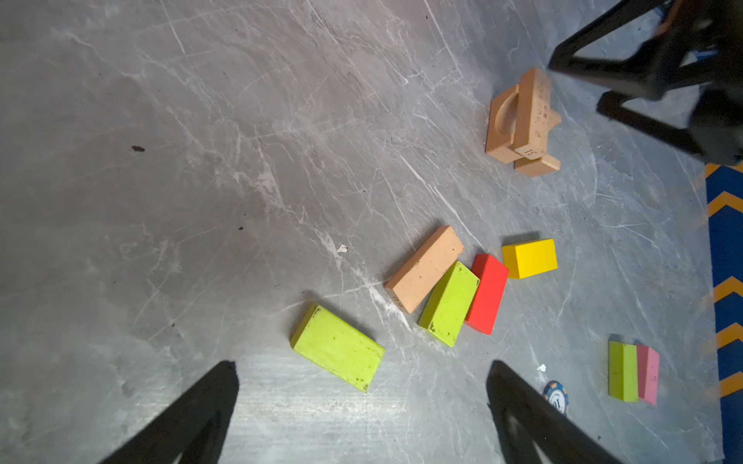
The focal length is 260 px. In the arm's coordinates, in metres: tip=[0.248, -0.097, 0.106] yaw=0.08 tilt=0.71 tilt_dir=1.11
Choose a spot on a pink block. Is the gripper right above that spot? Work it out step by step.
Pink block: pixel (648, 373)
Where the gripper would land: (308, 328)
Offset right in the image ~ 0.425 m
Offset up in the image ~ -0.091 m
Image right, in the arm's axes = (cos(yaw), sin(yaw)) = (cos(0.08), sin(0.08)) = (0.997, 0.080)
Image up, in the arm's axes = (-sin(yaw), cos(yaw)) = (-0.080, 0.997)
Move = offset right * image right + offset up * image up = 0.425 * (0.997, 0.080) + (-0.091) * (-0.080, 0.997) = (0.431, -0.057) m
Target = tip + move = (0.248, -0.097) + (0.431, -0.057) = (0.679, -0.154) m
Distance to move = sqrt(0.431**2 + (-0.057)**2) = 0.435 m
Lined up (within 0.02 m)? 0.435 >= 0.02, so no
